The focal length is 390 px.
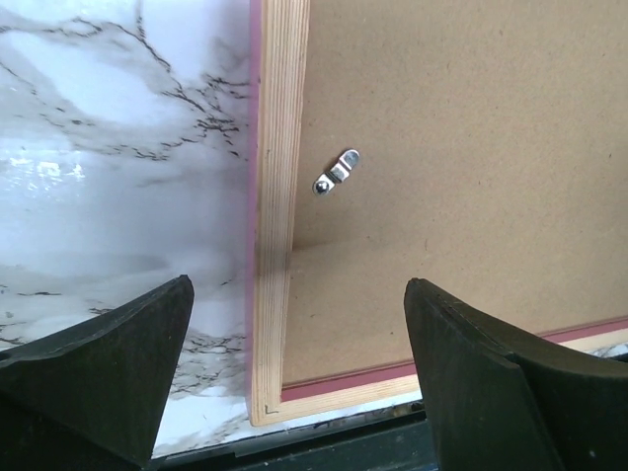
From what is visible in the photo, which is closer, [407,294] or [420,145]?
[407,294]

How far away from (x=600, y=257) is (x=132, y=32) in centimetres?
30.1

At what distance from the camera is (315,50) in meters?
0.144

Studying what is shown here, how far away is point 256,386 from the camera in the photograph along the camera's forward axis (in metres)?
0.190

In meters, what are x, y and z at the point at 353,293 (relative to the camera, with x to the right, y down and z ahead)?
(0.021, 0.031, 0.202)

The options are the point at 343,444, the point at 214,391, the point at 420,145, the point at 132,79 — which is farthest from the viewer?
the point at 343,444

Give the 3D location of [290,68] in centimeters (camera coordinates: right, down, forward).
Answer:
(-0.8, -6.0, 13.9)

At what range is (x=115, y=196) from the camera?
0.145 metres

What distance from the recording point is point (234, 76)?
0.140 metres

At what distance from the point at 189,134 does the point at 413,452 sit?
0.942ft

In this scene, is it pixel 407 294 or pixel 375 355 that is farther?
pixel 375 355

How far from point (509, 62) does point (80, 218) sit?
0.629ft

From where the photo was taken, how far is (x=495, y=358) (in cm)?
7.6

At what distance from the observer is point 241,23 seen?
0.133 metres

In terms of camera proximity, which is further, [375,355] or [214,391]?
[375,355]

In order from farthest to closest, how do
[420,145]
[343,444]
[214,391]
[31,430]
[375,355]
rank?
1. [343,444]
2. [375,355]
3. [214,391]
4. [420,145]
5. [31,430]

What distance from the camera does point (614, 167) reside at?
226mm

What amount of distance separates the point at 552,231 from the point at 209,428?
0.764 ft

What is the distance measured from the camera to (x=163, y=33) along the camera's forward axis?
0.417 ft

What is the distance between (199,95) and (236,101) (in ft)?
0.043

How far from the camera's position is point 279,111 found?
5.65 inches

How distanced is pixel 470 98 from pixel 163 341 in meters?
0.161

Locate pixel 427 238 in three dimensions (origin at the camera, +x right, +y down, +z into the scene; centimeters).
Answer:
(6.0, 0.2, 20.3)
